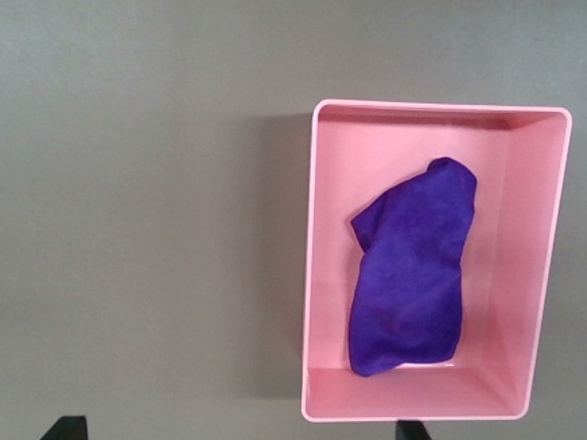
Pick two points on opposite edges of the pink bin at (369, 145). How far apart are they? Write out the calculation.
Physical size ≈ 25.0 cm
Edges: (307, 259), (549, 268)
Apparent size = √((549 − 307)² + (268 − 259)²) = 242 px
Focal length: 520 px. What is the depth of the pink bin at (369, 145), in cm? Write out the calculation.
Distance from the camera = focal length × physical size ÷ apparent size = 520 × 25.0 ÷ 242 = 53.7 cm
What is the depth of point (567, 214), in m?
0.602
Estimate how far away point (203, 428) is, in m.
0.641
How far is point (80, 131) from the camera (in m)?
0.550
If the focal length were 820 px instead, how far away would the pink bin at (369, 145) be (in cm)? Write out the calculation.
Distance from the camera = focal length × physical size ÷ apparent size = 820 × 25.0 ÷ 242 = 84.7 cm
